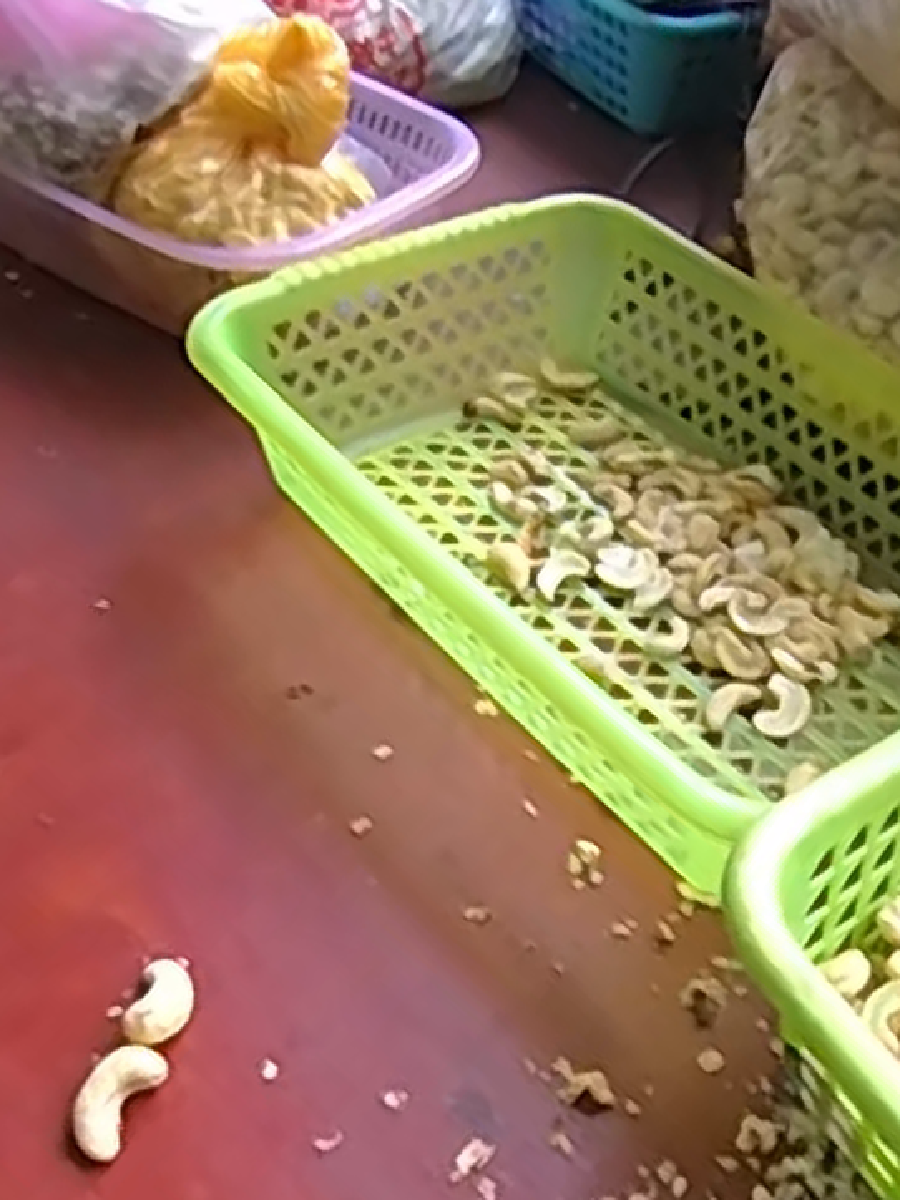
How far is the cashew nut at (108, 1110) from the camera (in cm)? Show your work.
Opposite edges: (149, 1047), (81, 1154)
Real size ≈ 3.4 cm
Size in pixels = √((149 − 81)² + (1154 − 1047)²) = 127 px
Focal length ≈ 1270 px
Depth = focal length × real size / size in pixels = 1270 × 3.4 / 127 = 34.0 cm
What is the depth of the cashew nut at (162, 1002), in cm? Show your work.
Opposite edges: (183, 960), (142, 1046)
Real size ≈ 2.7 cm
Size in pixels = √((183 − 142)² + (1046 − 960)²) = 95 px
Depth = focal length × real size / size in pixels = 1270 × 2.7 / 95 = 36.1 cm
